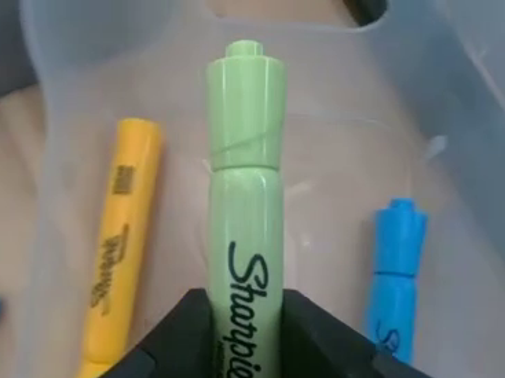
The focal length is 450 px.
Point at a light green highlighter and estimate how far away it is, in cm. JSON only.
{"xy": [244, 206], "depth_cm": 9.4}
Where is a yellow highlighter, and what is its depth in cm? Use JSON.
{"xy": [119, 248], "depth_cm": 16.8}
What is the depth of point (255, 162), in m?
0.095
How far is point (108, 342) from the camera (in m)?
0.165
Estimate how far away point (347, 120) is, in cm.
18.8
